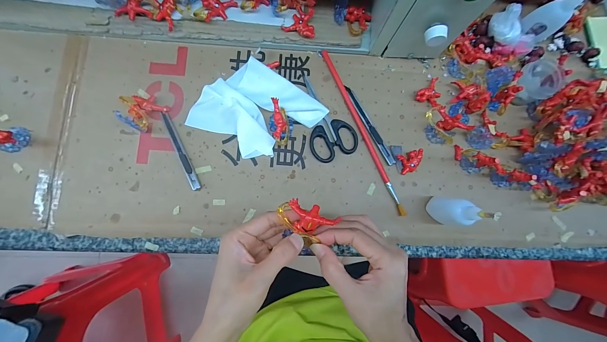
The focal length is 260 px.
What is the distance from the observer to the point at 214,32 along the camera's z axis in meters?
0.362

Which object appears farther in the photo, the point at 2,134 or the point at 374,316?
the point at 2,134

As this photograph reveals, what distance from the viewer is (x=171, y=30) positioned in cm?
35.9

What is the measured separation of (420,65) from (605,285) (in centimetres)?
93.1

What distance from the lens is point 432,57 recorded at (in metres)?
0.401

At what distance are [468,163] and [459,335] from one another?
24.25 inches

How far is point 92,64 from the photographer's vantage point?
36.2 centimetres

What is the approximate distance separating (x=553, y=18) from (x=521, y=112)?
0.444 ft

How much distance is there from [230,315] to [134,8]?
40.2cm

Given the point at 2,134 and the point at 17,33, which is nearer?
the point at 2,134

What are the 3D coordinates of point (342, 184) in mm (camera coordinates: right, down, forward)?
(55, 19, 363)

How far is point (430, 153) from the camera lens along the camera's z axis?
381 mm

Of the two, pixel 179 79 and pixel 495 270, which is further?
pixel 495 270

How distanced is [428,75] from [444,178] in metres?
0.160

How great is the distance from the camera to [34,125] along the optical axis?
0.343 m

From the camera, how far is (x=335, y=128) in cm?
36.7

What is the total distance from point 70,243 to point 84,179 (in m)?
0.084

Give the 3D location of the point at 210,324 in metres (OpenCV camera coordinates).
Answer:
(-0.078, 0.128, 0.216)

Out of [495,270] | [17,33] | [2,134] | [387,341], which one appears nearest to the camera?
[387,341]

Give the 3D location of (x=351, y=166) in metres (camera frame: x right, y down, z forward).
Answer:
(0.068, -0.007, 0.368)

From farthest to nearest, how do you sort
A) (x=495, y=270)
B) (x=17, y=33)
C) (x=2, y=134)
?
(x=495, y=270), (x=17, y=33), (x=2, y=134)

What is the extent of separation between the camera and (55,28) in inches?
14.08

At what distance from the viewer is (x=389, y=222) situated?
1.180ft
